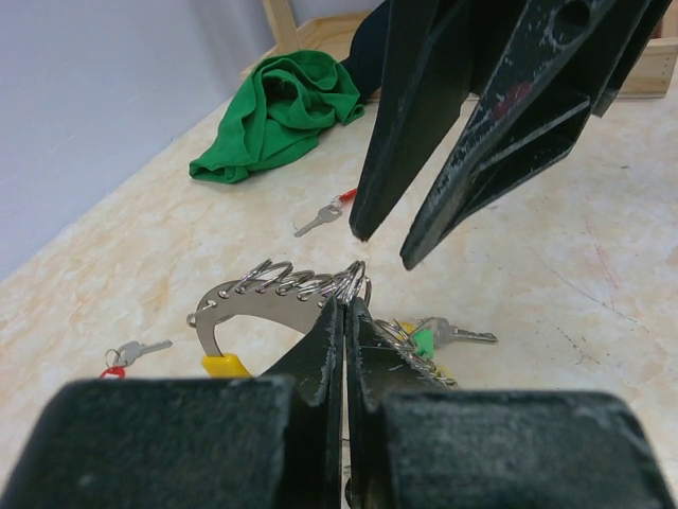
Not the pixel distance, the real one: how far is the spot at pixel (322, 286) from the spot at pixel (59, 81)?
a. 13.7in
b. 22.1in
b.
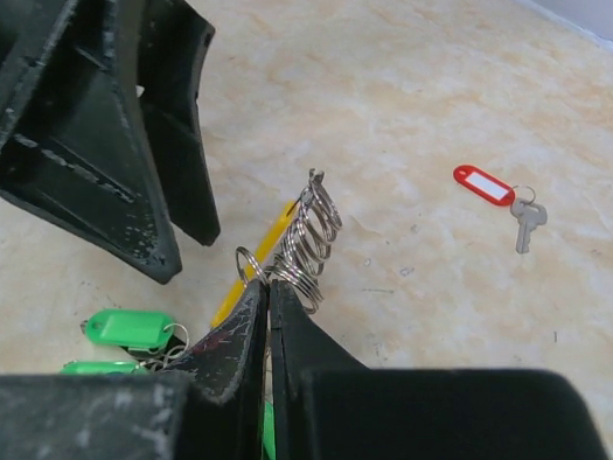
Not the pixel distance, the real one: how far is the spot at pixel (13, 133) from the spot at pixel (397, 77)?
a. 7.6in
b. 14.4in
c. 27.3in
b.
